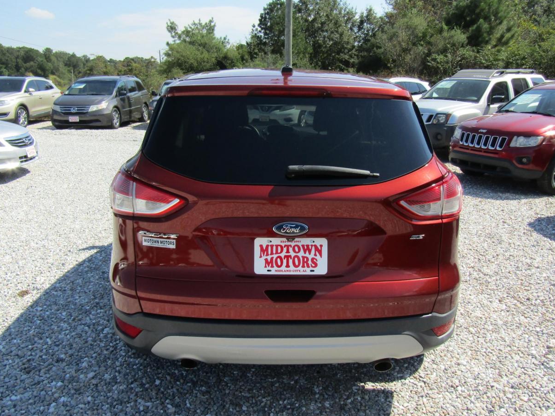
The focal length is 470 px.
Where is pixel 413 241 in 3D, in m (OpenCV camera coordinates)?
(0.66, 0.16, 2.26)

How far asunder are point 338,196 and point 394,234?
33 centimetres

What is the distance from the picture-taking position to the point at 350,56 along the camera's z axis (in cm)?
3896

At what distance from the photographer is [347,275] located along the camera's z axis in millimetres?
2220

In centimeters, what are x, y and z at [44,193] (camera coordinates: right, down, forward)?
(-370, -23, 749)

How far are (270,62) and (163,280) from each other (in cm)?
3359

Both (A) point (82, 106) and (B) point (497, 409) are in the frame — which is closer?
(B) point (497, 409)

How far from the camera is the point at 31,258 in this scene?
4.77 metres

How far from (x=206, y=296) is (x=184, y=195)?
487mm

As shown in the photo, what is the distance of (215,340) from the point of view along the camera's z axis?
87.4 inches

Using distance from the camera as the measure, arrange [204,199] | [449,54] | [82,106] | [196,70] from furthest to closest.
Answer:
[196,70]
[449,54]
[82,106]
[204,199]

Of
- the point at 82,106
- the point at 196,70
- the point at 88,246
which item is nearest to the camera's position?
the point at 88,246

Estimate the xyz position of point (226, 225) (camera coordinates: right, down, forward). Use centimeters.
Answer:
(-24, 8, 219)

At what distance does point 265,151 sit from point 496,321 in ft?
8.14

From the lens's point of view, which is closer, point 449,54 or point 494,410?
point 494,410

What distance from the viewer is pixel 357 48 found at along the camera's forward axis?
129ft

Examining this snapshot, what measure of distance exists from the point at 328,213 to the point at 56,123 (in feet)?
51.0

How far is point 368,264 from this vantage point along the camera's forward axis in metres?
2.24

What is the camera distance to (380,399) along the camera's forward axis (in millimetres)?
2712

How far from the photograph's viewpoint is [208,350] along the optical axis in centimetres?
225

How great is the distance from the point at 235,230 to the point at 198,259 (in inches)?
8.9

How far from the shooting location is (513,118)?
8064 mm

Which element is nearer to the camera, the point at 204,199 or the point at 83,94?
the point at 204,199
